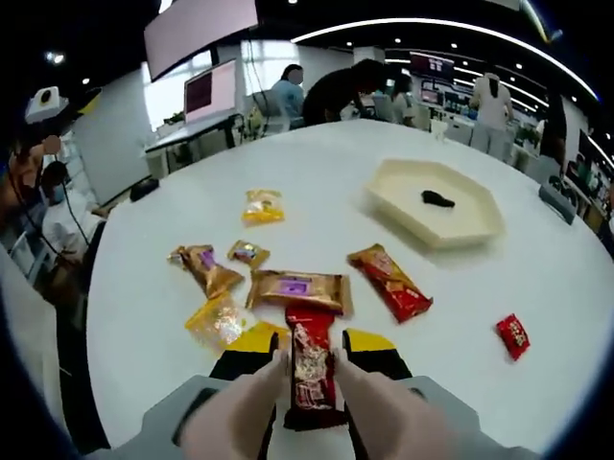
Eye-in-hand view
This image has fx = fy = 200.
<question>Tell me which of the spot at (151,195) and the spot at (367,228) sits nearer to the lens.</question>
<answer>the spot at (367,228)</answer>
<question>Could you work out the distance between the spot at (367,228) and the spot at (414,372)?</question>
<answer>6.4 inches</answer>
<question>the camera and the spot at (317,389) more than 2 inches apart? (Y/N)</question>
<answer>Y</answer>
<question>Estimate the camera's range to the spot at (268,218).</question>
<answer>9.8 inches</answer>
<question>Compare the depth of the spot at (305,378) and the spot at (458,239); which is closer to the camera?</question>
<answer>the spot at (305,378)</answer>
<question>What's the distance from my viewpoint to the spot at (414,372)?</question>
<answer>4.2 inches</answer>
<question>Let me check the distance from the spot at (151,195) to the spot at (305,378).</question>
<answer>20.6 inches</answer>
